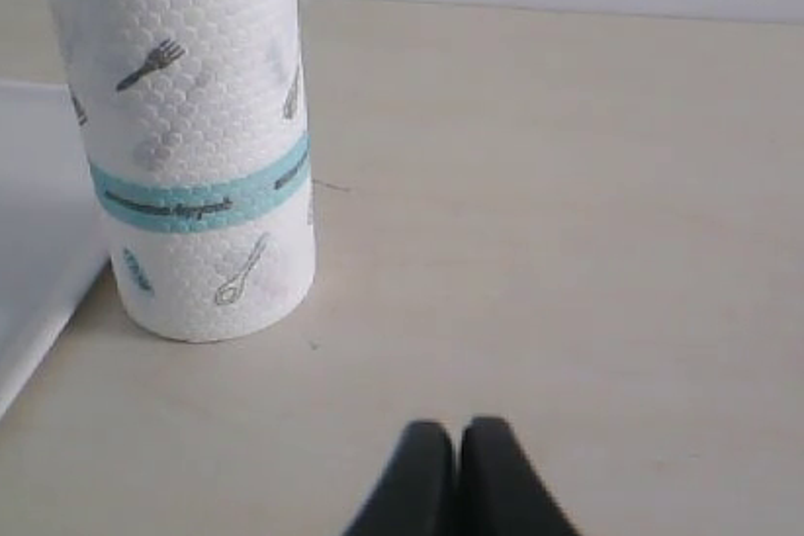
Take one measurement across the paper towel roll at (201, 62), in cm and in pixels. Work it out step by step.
Actual size ≈ 7.6 cm
Opposite edges: (69, 75), (299, 54)
Apparent size = √((299 - 69)² + (75 - 54)²) = 231 px
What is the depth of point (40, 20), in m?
0.641
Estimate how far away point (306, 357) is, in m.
0.379
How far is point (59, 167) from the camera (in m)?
0.491
